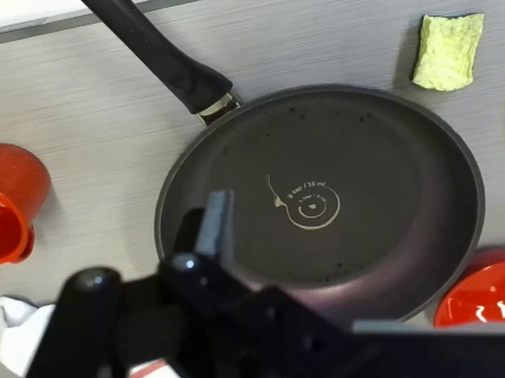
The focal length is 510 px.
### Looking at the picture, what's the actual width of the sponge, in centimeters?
The true width of the sponge is 5.1 cm.

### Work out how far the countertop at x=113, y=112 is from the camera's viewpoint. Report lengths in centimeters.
The distance from the camera to the countertop is 47.9 cm.

